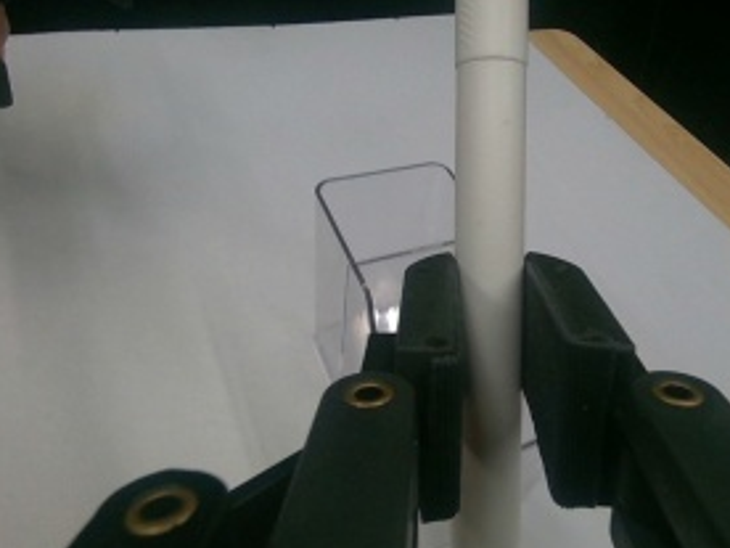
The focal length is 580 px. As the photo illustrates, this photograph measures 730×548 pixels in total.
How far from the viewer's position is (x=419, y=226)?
27.5cm

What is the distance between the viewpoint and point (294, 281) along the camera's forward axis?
339 mm

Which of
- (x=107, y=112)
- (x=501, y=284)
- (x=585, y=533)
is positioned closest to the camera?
(x=501, y=284)

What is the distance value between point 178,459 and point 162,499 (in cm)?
22.3

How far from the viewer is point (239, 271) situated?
0.340 m

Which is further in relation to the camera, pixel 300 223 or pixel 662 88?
pixel 662 88

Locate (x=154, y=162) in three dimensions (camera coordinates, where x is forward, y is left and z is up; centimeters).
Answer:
(39.5, 13.7, 7.4)

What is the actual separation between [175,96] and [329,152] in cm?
12.6

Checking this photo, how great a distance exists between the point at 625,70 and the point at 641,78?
0.212 feet

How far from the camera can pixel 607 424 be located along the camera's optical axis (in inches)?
2.81

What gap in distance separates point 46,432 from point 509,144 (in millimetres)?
255

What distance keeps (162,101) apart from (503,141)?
0.401 meters

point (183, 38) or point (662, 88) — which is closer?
point (183, 38)

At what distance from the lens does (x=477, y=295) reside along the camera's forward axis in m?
0.096

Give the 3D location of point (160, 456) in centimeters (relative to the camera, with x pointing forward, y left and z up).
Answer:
(26.4, 8.9, -8.0)

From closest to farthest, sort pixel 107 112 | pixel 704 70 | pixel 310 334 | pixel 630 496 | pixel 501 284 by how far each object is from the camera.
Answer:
pixel 630 496, pixel 501 284, pixel 310 334, pixel 107 112, pixel 704 70

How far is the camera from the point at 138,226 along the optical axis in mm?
355

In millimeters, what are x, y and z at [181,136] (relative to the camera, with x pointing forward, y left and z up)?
(416, 127, 96)

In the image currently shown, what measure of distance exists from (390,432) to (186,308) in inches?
10.79

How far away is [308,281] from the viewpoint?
1.114 feet

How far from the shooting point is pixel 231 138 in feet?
1.381

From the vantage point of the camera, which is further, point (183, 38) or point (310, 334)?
point (183, 38)

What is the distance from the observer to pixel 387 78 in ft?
1.646
